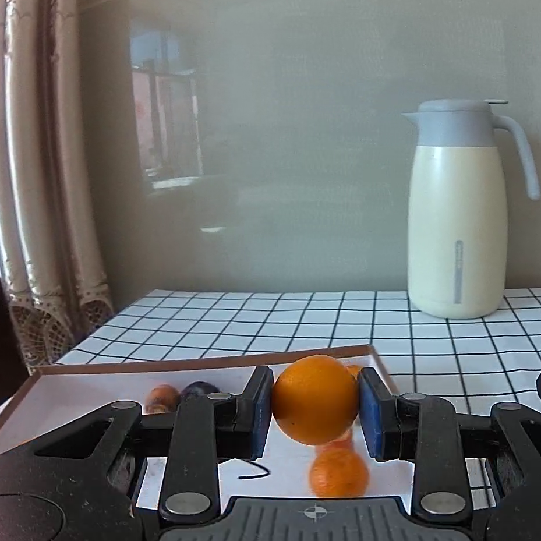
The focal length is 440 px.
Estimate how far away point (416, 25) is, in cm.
55.9
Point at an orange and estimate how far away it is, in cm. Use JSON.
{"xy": [314, 398], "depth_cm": 13.1}
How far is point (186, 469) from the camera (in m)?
0.07
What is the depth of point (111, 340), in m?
0.53
